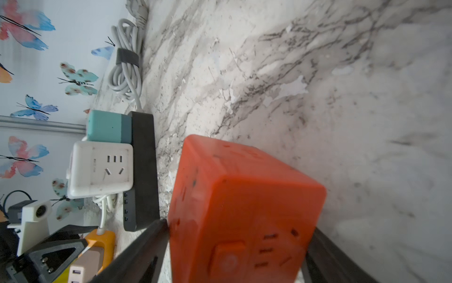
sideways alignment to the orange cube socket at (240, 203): right by 0.4 cm
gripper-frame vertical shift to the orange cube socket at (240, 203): up by 4.1 cm
